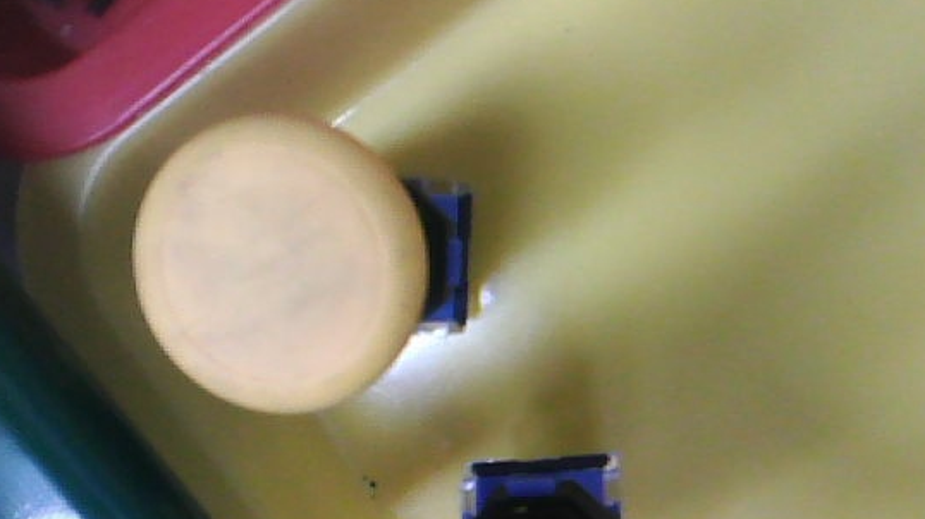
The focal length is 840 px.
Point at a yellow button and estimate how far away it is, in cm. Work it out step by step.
Position in the image: (281, 255)
Opposite edges: (281, 117), (281, 411)
Size in pixels = 411 - 117 = 294 px
Actual size: about 3.9 cm
Distance from the camera = focal length * actual size / size in pixels = 840 * 3.9 / 294 = 11.1 cm
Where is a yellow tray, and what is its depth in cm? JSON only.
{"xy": [762, 241], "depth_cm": 18.2}
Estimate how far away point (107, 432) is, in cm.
13.3
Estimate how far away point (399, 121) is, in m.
0.183
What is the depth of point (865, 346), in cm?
18.3
